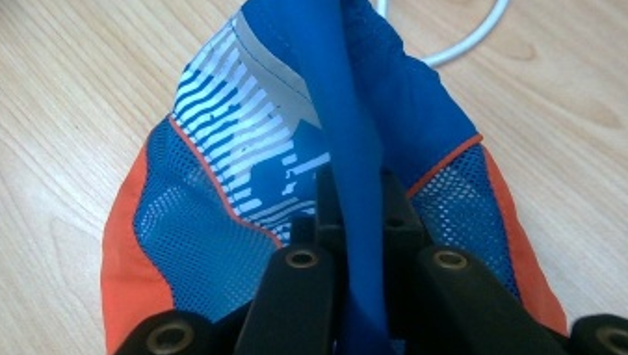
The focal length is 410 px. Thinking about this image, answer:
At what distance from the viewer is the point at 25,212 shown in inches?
7.43

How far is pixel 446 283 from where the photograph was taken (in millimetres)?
66

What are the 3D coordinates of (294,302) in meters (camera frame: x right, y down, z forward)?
(-0.003, 0.019, 0.062)

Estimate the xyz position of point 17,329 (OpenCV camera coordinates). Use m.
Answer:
(-0.131, 0.068, 0.177)

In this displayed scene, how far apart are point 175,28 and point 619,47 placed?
22.6cm

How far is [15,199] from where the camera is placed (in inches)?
7.49

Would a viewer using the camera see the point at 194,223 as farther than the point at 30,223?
No

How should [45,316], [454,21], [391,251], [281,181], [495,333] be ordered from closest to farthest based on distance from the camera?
[495,333] → [391,251] → [281,181] → [45,316] → [454,21]

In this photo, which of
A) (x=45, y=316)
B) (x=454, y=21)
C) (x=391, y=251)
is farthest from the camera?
(x=454, y=21)

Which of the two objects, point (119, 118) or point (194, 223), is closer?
point (194, 223)

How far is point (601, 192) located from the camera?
0.185m

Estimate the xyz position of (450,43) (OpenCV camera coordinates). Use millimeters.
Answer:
(69, -68, 204)

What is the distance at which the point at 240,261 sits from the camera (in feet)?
0.446

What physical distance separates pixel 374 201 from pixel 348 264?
14 mm

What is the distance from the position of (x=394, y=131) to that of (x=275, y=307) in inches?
3.64

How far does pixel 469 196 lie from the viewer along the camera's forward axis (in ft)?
0.415

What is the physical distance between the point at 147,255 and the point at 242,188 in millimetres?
54

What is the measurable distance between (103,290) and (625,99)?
25.8 centimetres

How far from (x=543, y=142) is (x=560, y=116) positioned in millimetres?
16

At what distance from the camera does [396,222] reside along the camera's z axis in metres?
0.085

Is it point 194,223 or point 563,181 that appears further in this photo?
point 563,181

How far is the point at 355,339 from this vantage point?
75 millimetres

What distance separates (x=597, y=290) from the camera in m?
0.176
